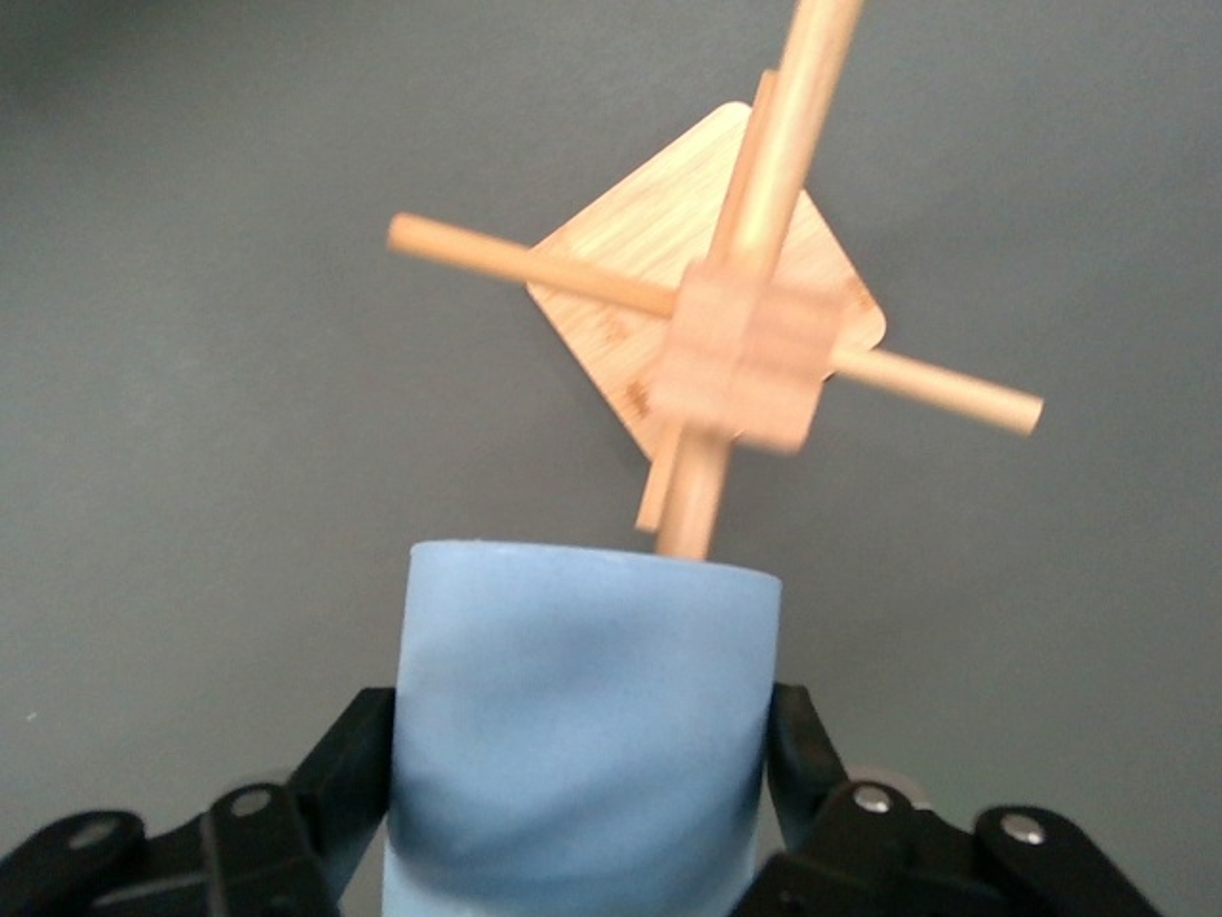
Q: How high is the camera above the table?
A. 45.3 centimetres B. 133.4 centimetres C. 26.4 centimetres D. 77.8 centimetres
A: A. 45.3 centimetres
